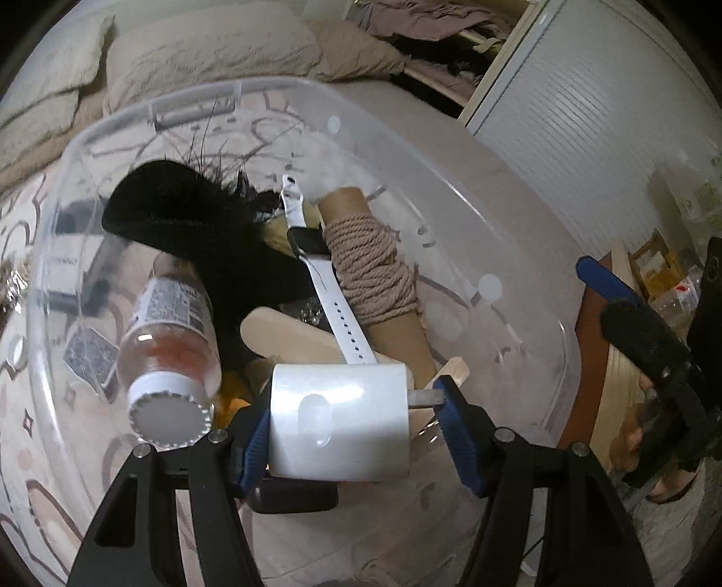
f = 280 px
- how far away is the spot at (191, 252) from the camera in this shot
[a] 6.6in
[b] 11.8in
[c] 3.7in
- [a] 6.6in
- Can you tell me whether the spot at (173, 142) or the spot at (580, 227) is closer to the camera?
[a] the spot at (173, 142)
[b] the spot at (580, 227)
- [a] the spot at (173, 142)
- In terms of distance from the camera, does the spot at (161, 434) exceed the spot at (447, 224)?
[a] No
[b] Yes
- [a] No
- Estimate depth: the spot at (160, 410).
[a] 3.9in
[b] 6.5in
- [a] 3.9in
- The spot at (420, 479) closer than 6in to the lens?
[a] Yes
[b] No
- [b] No
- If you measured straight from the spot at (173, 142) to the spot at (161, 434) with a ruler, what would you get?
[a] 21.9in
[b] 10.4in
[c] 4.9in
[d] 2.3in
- [a] 21.9in
